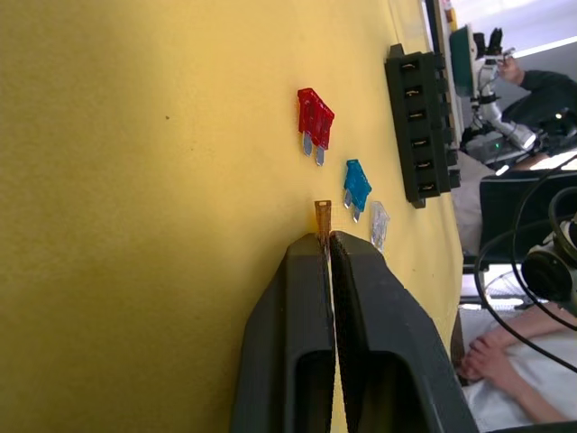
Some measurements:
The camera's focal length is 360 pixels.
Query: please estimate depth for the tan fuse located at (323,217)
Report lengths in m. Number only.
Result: 0.097
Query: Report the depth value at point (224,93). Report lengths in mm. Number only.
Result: 76
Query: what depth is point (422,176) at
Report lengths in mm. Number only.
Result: 232
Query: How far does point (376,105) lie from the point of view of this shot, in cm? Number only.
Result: 19.1
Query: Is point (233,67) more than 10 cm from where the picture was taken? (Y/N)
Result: N
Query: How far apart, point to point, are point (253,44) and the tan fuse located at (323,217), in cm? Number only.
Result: 4.8
